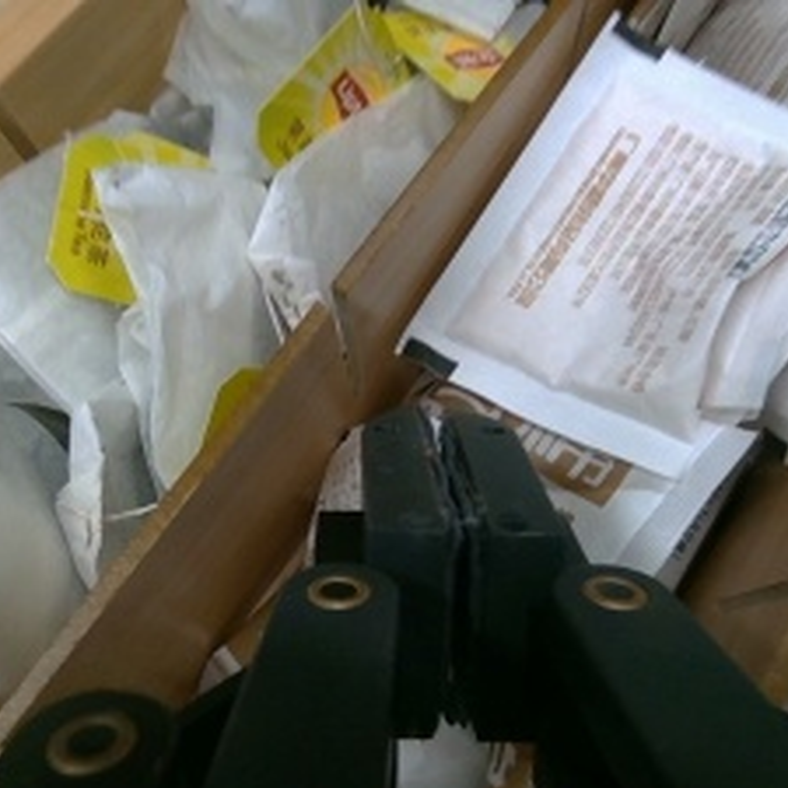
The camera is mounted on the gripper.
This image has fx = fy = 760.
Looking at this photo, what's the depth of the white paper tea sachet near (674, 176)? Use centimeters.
12.4 centimeters
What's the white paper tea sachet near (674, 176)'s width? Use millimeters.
42 millimeters
